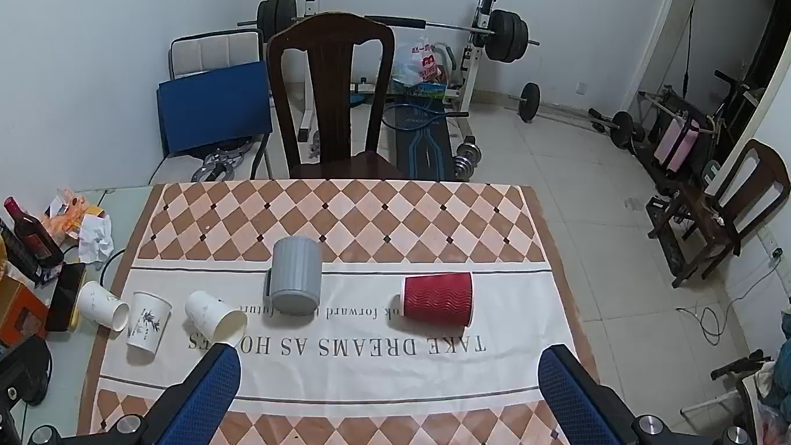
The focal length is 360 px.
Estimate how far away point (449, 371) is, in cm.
52.3
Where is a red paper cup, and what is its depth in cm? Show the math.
Pixel: (441, 299)
Edge pixels: (401, 299), (473, 299)
Size in pixels = 473 − 401 = 72 px
Physical size ≈ 10.6 cm
Depth = focal length × physical size / size in pixels = 360 × 10.6 / 72 = 53.0 cm
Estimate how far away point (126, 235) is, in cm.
62.1
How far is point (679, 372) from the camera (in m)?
1.23
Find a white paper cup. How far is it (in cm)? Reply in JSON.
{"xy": [149, 310], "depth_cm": 47.0}
